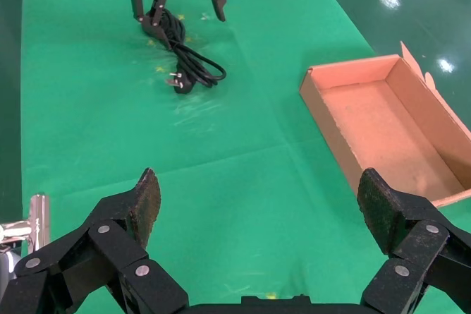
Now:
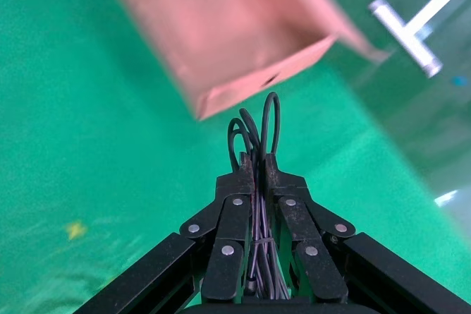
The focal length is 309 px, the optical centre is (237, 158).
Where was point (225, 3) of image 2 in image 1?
[393, 130]
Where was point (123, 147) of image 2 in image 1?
[311, 238]
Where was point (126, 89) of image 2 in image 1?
[315, 189]
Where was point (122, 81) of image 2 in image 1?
[312, 182]
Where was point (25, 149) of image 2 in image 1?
[242, 223]
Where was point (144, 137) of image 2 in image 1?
[327, 233]
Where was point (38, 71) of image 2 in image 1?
[255, 164]
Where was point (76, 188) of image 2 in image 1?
[275, 265]
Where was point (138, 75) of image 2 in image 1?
[324, 179]
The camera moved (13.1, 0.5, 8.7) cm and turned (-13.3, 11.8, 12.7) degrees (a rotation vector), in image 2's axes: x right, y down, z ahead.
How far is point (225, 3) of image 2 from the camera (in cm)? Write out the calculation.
Match in image 1: (393, 130)
Lens distortion: small
Corrected for the turn = (393, 130) rotated by (13.3, -11.8, -12.7) degrees = (309, 33)
Parallax in x = 309 - 225 = 84 px
Pixels from centre = 309 - 237 = 72 px
Depth = (focal length × move right - pixels from centre × move ahead) / parallax = (309 × 13.1 - 72 × 8.7) / 84 = (4047.9 - 626.4) / 84 = 3421.5 / 84 = 40.7 cm
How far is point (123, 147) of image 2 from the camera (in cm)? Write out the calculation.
Match in image 1: (311, 238)
Lens distortion: small
Corrected for the turn = (311, 238) rotated by (13.3, -11.8, -12.7) degrees = (252, 153)
Parallax in x = 252 - 123 = 129 px
Pixels from centre = 252 - 237 = 15 px
Depth = (focal length × move right - pixels from centre × move ahead) / parallax = (309 × 13.1 - 15 × 8.7) / 129 = (4047.9 - 130.5) / 129 = 3917.4 / 129 = 30.4 cm
